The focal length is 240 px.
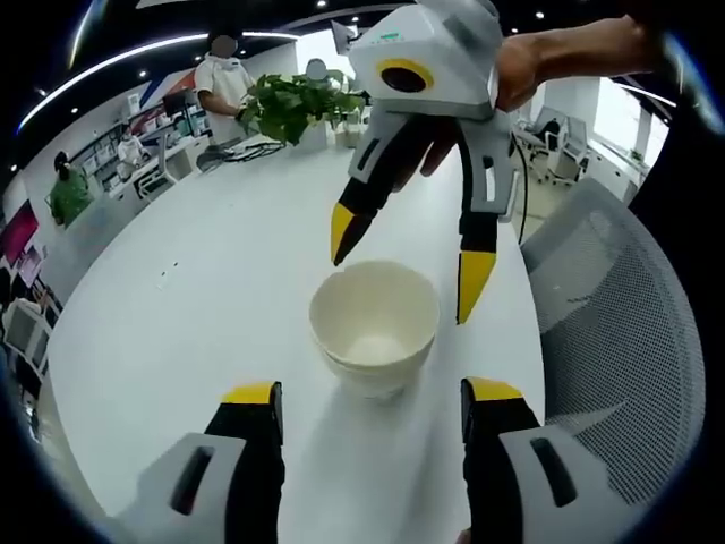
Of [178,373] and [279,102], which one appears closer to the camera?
[178,373]

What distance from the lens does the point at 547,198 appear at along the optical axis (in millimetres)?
2084

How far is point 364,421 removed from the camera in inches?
7.26

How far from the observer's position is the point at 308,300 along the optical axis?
284mm

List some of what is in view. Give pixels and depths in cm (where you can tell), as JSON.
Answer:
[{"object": "white tabletop", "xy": [204, 306], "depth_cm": 27.9}, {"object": "paper cups", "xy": [374, 323]}]

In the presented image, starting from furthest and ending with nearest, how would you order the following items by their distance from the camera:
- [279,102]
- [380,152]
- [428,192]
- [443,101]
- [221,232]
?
[279,102]
[428,192]
[221,232]
[380,152]
[443,101]

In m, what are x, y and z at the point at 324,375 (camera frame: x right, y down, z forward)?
(-0.043, 0.101, 0.217)

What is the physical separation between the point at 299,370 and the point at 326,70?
821 millimetres

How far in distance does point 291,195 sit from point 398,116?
0.399 meters

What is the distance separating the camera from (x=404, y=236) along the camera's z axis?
36.4 cm

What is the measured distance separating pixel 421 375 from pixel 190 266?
0.403 meters

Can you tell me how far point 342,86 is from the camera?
0.602m

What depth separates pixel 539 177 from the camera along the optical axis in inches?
92.46

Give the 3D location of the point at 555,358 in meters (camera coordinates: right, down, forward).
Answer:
(0.300, 0.138, 0.279)

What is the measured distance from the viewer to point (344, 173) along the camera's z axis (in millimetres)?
551

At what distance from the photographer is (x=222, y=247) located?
37.2 centimetres

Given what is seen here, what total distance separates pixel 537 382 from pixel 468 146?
0.779 ft

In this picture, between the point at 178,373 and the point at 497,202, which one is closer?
the point at 497,202
